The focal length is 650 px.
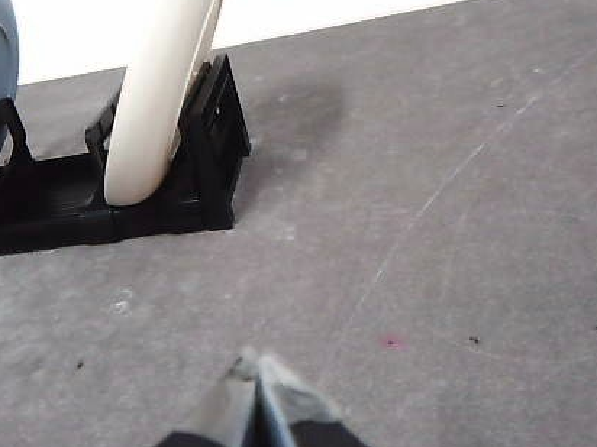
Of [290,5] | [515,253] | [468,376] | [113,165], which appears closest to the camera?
[468,376]

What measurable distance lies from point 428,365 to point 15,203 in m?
0.35

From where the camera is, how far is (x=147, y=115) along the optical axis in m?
0.35

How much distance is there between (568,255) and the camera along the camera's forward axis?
0.33 metres

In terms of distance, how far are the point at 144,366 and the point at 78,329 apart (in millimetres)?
58

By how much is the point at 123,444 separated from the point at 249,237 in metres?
0.16

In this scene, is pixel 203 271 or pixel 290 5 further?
pixel 290 5

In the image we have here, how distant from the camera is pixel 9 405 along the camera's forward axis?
31.2 cm

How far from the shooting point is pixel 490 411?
26.1 centimetres

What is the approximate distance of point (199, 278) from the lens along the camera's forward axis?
0.38 metres

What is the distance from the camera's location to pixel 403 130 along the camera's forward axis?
0.49 metres

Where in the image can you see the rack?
[45, 211]

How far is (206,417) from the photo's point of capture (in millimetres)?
98

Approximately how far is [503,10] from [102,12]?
1.446 feet

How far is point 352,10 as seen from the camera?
74.5 centimetres

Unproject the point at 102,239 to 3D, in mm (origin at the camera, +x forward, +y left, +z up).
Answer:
(427, 130, -11)

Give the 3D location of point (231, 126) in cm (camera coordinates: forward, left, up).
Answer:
(47.2, 4.9, 7.0)
